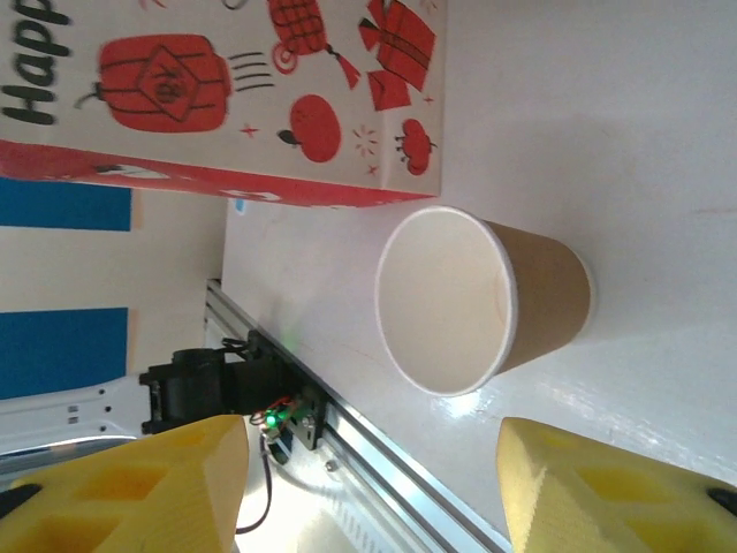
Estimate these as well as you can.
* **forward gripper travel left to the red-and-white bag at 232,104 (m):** 0.18
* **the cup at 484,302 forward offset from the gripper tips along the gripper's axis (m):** 0.19
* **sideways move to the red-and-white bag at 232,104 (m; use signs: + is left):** +0.07
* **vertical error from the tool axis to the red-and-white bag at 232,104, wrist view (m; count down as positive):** -0.05
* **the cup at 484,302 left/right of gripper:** right
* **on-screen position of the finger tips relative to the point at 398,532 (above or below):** above
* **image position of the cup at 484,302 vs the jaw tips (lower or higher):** higher
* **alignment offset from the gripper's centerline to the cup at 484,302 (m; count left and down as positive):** [-0.07, +0.07]
